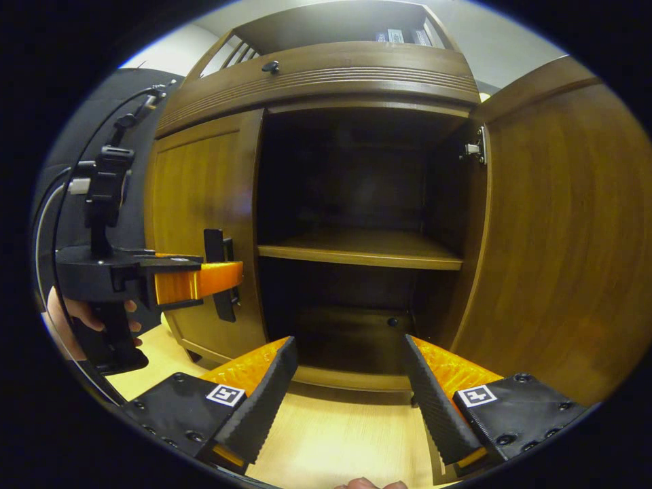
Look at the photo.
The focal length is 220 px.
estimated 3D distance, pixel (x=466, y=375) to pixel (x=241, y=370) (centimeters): 12.1
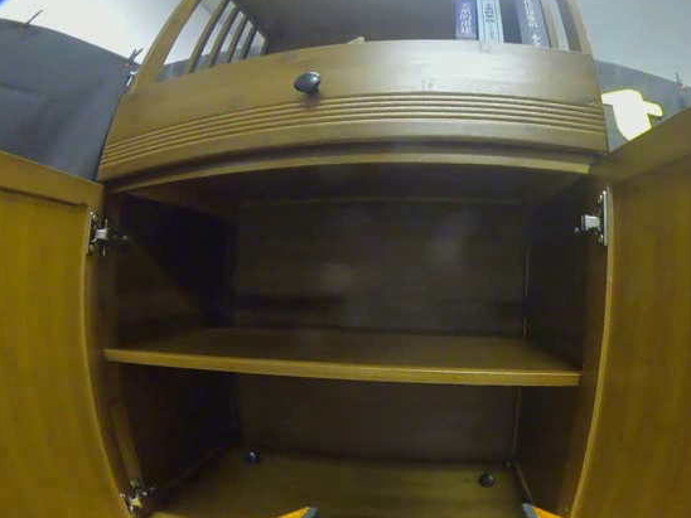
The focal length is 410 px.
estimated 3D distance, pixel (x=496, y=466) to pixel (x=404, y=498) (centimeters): 17.1
